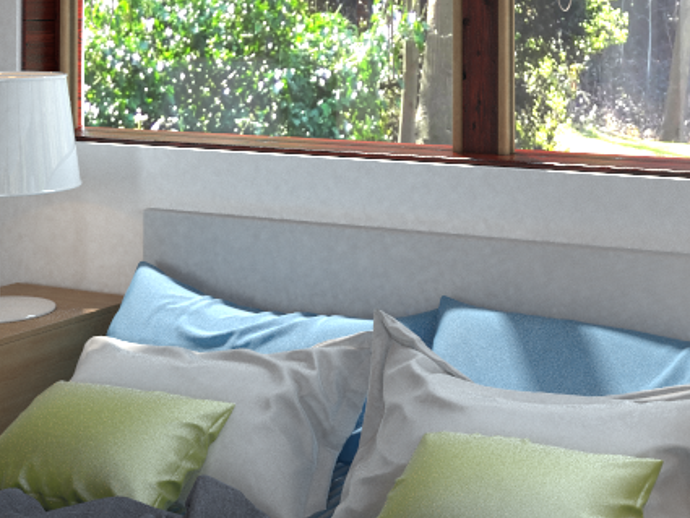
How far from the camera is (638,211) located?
3.10 m

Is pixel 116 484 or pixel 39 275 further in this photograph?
pixel 39 275

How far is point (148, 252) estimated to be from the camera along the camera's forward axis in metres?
3.79

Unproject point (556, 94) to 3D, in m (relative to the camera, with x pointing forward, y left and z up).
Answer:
(3.31, -0.50, 0.38)

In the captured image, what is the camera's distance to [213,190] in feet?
12.1

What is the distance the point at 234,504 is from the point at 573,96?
136 centimetres

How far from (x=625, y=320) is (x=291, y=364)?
0.72 metres

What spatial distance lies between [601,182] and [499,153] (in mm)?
333

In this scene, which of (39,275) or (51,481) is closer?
(51,481)

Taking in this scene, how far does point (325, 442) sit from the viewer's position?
3.03 metres

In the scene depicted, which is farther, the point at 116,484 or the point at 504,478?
the point at 116,484

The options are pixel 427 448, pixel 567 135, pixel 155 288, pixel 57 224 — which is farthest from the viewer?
pixel 57 224

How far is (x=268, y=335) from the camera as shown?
331cm

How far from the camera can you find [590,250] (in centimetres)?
314

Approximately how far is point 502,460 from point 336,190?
113 centimetres

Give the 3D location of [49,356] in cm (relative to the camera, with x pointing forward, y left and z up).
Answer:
(358, 70, -22)

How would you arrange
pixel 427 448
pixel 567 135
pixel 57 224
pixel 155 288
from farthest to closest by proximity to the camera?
pixel 57 224 > pixel 155 288 > pixel 567 135 > pixel 427 448

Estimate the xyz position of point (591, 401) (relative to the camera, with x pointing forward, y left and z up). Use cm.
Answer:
(273, -46, -26)

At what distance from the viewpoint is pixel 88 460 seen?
113 inches

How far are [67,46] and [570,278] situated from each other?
1687mm

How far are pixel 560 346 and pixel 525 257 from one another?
0.27 meters

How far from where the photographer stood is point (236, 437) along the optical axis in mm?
2940

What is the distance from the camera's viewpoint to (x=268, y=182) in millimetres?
3609
